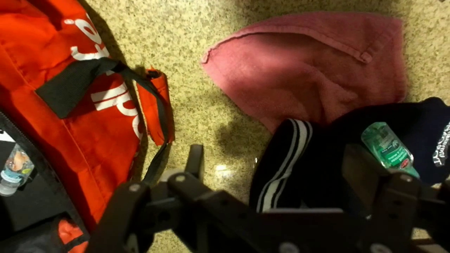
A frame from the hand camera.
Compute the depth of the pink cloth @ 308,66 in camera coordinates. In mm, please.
That's 339 mm.
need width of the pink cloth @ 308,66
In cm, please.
My estimate is 15.0 cm.
